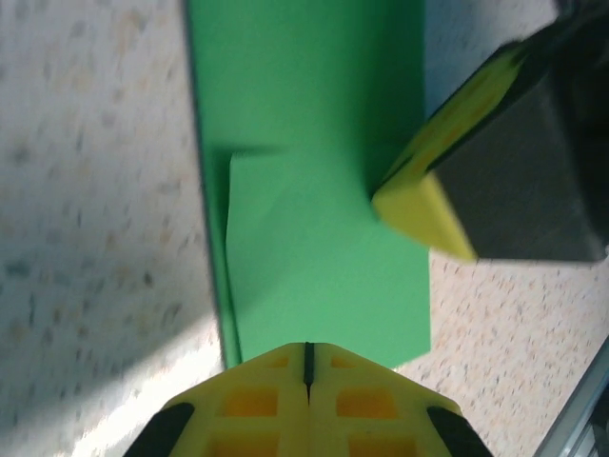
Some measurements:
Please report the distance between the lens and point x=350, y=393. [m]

about 0.070 m

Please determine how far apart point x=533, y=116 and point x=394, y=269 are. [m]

about 0.081 m

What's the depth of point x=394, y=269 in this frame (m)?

about 0.154 m

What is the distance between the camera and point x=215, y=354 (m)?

about 0.115 m

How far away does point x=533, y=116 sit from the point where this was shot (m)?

about 0.089 m

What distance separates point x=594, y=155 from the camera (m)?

about 0.095 m

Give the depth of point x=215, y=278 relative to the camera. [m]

about 0.113 m

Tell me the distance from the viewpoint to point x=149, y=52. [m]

about 0.098 m

